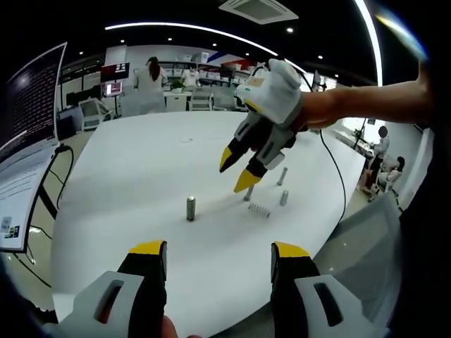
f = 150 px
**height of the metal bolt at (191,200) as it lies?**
Approx. 5.7 cm.

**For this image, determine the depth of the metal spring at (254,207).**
Approx. 32.9 cm.

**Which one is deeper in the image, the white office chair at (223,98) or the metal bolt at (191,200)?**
The white office chair.

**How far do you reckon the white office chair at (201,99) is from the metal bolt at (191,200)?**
Approx. 306.9 cm.

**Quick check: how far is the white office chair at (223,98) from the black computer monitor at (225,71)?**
Approx. 216.0 cm.

